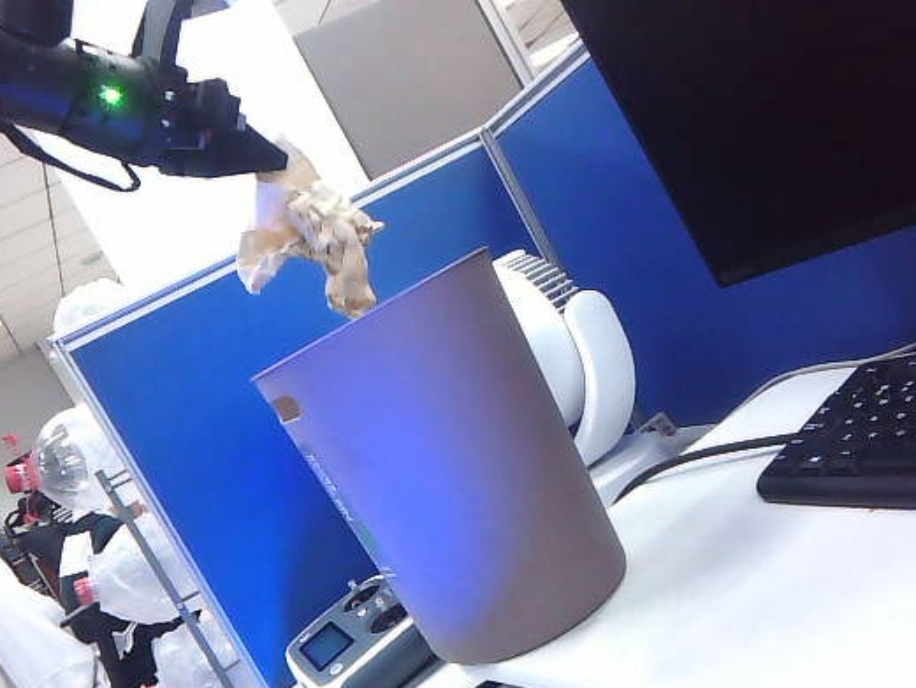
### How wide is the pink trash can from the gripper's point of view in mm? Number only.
168

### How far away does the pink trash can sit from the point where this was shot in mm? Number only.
522

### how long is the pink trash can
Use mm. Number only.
252

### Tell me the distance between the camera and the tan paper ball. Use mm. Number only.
564

